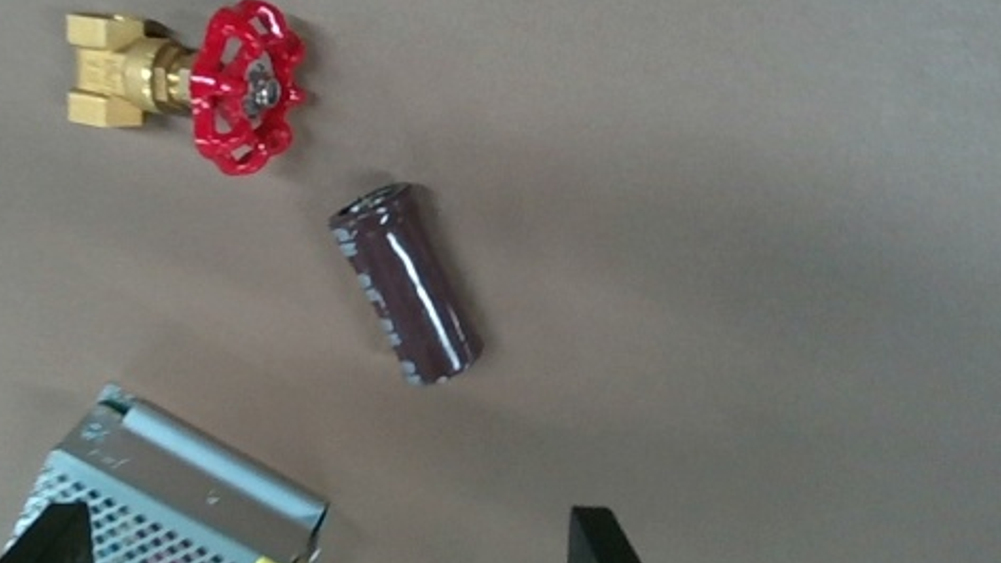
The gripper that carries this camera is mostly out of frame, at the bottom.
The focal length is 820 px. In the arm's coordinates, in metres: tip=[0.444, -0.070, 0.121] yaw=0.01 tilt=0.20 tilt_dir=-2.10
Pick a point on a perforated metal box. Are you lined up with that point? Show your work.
Perforated metal box: pixel (153, 553)
Going straight down, the gripper lands at: (384, 344)
Gap right in the picture ~ -0.083 m
Gap up in the picture ~ -0.077 m
Picture right, in the arm's axes = (cos(yaw), sin(yaw)) = (cos(0.01), sin(0.01)) = (1.000, 0.010)
Picture up, in the arm's axes = (-sin(yaw), cos(yaw)) = (-0.010, 1.000)
Move = gap right * picture right + gap up * picture up = -0.083 * (1.000, 0.010) + (-0.077) * (-0.010, 1.000) = (-0.082, -0.078) m
Target = tip + move = (0.444, -0.070) + (-0.082, -0.078) = (0.362, -0.148) m
Distance to move = sqrt((-0.082)**2 + (-0.078)**2) = 0.113 m
Lined up (within 0.02 m)? 0.113 >= 0.02, so no
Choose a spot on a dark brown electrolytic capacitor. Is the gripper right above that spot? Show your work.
Dark brown electrolytic capacitor: pixel (405, 280)
Going straight down, the gripper lands at: (384, 344)
Gap right in the picture ~ 0.007 m
Gap up in the picture ~ 0.022 m
Picture right, in the arm's axes = (cos(yaw), sin(yaw)) = (cos(0.01), sin(0.01)) = (1.000, 0.010)
Picture up, in the arm's axes = (-sin(yaw), cos(yaw)) = (-0.010, 1.000)
Move = gap right * picture right + gap up * picture up = 0.007 * (1.000, 0.010) + 0.022 * (-0.010, 1.000) = (0.007, 0.022) m
Target = tip + move = (0.444, -0.070) + (0.007, 0.022) = (0.451, -0.048) m
Distance to move = sqrt(0.007**2 + 0.022**2) = 0.023 m
Lined up (within 0.02 m)? 0.023 >= 0.02, so no
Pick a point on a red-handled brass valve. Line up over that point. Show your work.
Red-handled brass valve: pixel (216, 89)
Going straight down, the gripper lands at: (384, 344)
Gap right in the picture ~ -0.042 m
Gap up in the picture ~ 0.085 m
Picture right, in the arm's axes = (cos(yaw), sin(yaw)) = (cos(0.01), sin(0.01)) = (1.000, 0.010)
Picture up, in the arm's axes = (-sin(yaw), cos(yaw)) = (-0.010, 1.000)
Move = gap right * picture right + gap up * picture up = -0.042 * (1.000, 0.010) + 0.085 * (-0.010, 1.000) = (-0.043, 0.085) m
Target = tip + move = (0.444, -0.070) + (-0.043, 0.085) = (0.401, 0.015) m
Distance to move = sqrt((-0.043)**2 + 0.085**2) = 0.095 m
Already lined up (within 0.02 m)? 0.095 >= 0.02, so no
